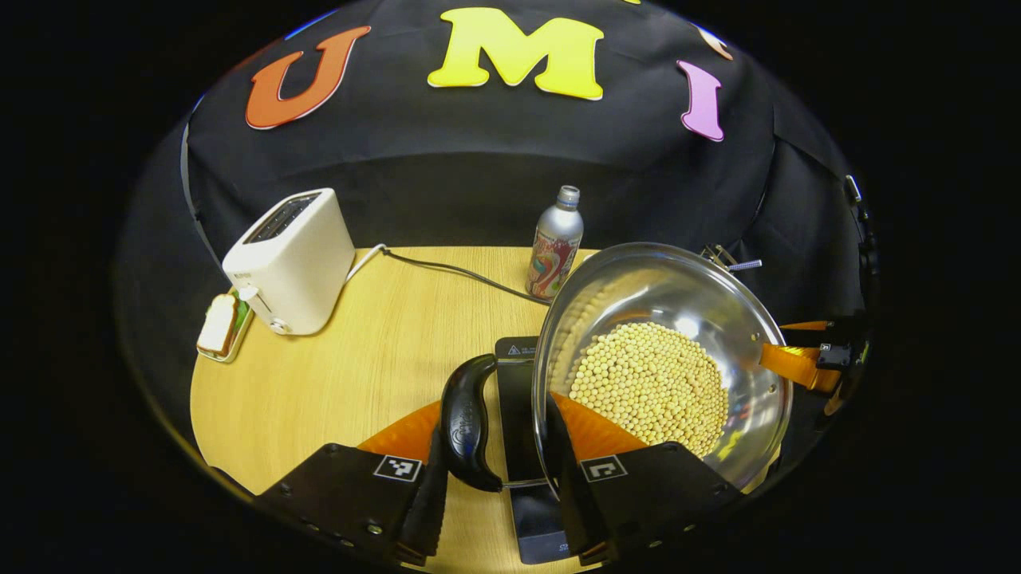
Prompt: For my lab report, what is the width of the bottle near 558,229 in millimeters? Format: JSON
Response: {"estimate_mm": 57}

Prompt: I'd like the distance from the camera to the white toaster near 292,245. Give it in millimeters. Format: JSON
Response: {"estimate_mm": 212}

